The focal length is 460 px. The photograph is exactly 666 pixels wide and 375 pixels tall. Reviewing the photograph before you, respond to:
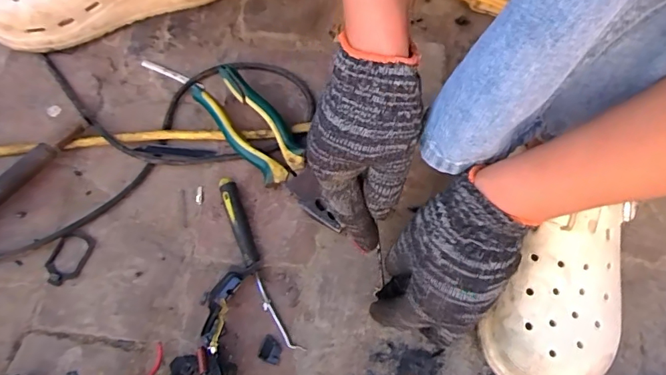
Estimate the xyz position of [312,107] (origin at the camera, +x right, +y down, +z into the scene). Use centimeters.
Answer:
(-2.0, -8.1, 46.8)

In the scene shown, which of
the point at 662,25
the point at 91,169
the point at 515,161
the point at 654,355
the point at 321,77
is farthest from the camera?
the point at 321,77

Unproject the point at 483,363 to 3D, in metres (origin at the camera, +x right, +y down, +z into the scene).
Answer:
(0.125, 0.147, 0.384)

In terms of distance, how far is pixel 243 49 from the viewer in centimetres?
50.0

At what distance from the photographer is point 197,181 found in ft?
1.443

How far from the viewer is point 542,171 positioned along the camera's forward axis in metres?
0.258

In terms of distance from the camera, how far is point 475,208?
287 mm

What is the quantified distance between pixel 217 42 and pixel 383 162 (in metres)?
0.289

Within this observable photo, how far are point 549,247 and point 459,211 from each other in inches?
4.05

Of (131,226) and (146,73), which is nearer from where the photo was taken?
(131,226)

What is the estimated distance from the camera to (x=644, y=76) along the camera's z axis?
25.0 cm

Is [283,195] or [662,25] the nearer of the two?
[662,25]

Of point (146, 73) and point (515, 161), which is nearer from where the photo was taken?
point (515, 161)

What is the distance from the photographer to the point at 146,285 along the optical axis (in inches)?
15.71

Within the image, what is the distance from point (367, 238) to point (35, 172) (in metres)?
0.314

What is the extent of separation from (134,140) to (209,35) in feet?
0.472

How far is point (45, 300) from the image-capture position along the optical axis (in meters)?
0.394

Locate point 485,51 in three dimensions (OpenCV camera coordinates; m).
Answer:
(0.075, -0.067, 0.228)

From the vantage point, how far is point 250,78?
0.482 metres

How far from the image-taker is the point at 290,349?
0.381 meters

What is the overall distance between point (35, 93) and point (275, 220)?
0.939 ft

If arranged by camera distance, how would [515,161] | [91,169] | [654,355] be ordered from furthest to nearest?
[91,169] > [654,355] > [515,161]

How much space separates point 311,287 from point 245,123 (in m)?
0.176
